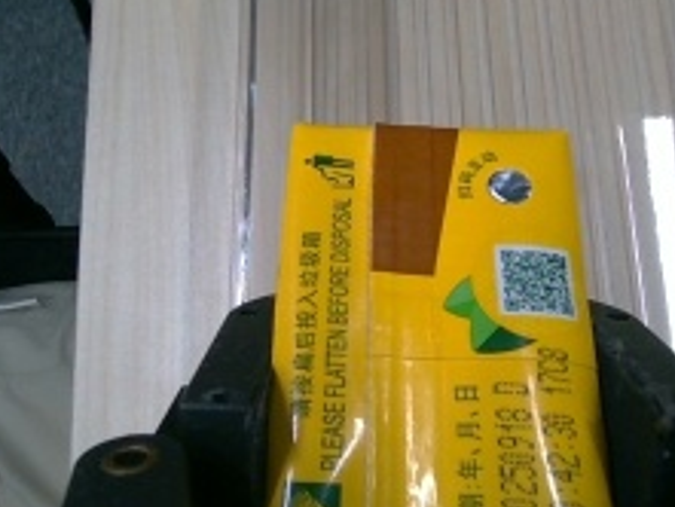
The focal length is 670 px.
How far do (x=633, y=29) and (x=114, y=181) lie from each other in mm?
182

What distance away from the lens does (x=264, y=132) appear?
0.745 ft

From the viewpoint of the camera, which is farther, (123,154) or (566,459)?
(123,154)

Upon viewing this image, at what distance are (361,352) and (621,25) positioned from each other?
202 mm

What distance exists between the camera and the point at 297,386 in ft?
0.227

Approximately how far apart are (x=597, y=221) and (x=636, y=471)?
0.154m

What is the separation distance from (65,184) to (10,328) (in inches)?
25.95

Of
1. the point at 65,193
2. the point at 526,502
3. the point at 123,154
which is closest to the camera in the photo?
the point at 526,502

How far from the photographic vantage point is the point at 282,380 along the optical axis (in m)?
0.070

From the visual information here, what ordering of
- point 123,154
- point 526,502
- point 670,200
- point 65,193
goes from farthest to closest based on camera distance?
point 65,193 → point 123,154 → point 670,200 → point 526,502

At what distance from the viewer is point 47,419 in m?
0.287

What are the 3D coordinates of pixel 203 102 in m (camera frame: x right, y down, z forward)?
(-0.046, -0.051, 0.233)

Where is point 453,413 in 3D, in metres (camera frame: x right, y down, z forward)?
(0.012, 0.017, 0.068)

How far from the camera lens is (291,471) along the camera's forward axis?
6.6 centimetres

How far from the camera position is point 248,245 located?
214 mm

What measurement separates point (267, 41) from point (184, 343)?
0.359ft

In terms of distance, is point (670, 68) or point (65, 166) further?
point (65, 166)

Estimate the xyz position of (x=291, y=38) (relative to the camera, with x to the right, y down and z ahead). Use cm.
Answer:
(-1.6, -7.5, 23.8)

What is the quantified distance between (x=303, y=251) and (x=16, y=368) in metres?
0.266

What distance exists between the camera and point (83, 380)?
0.670ft

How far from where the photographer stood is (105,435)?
0.651 ft

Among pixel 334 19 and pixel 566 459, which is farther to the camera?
pixel 334 19

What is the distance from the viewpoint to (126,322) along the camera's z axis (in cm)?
20.9
